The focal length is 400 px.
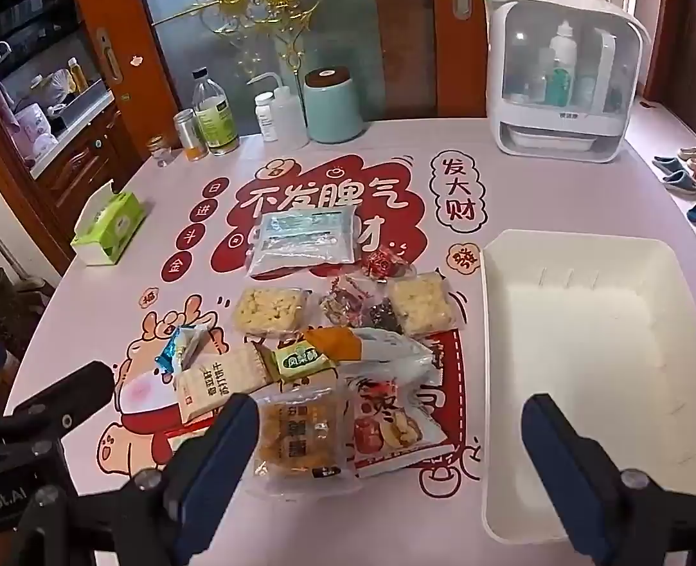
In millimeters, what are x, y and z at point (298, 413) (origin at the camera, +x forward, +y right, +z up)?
(358, -49, -123)

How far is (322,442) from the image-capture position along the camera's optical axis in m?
0.336

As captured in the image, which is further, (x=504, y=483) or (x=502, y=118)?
(x=502, y=118)

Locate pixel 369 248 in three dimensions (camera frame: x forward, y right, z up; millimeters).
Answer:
(539, 30, 47)

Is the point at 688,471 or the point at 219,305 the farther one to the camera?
the point at 219,305

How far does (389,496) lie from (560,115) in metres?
0.602

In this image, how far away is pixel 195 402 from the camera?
1.352 feet

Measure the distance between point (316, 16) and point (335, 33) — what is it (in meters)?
0.056

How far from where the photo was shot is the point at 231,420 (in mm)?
105

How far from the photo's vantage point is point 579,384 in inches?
14.04

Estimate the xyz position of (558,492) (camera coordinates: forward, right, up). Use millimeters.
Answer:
(82, 54, -56)

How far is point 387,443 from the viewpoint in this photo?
0.334 meters

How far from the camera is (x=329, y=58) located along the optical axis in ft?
2.403

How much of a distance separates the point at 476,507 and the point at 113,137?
6.549 ft

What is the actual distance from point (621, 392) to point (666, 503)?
1.196ft

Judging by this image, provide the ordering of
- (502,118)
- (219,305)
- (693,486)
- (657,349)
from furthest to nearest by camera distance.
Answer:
(502,118) → (219,305) → (657,349) → (693,486)

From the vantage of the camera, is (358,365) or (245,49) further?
(245,49)

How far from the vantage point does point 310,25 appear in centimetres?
66.9

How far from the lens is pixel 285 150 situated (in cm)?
75.7

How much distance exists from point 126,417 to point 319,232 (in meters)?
0.359

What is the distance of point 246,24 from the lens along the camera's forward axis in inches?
26.49

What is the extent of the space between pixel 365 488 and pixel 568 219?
0.467 metres

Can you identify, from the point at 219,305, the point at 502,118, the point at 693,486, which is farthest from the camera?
the point at 502,118
